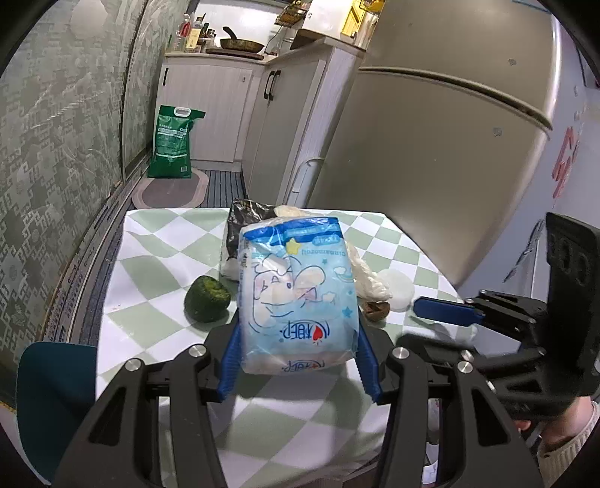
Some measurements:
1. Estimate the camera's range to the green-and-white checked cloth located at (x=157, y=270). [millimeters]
135 millimeters
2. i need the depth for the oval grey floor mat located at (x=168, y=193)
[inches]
39.6 inches
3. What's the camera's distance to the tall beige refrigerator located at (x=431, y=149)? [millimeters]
242 millimeters
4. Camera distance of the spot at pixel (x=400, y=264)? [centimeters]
22.9 centimeters
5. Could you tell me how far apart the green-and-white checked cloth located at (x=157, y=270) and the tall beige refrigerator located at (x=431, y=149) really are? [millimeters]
321 millimeters
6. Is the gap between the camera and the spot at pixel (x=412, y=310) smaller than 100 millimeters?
No
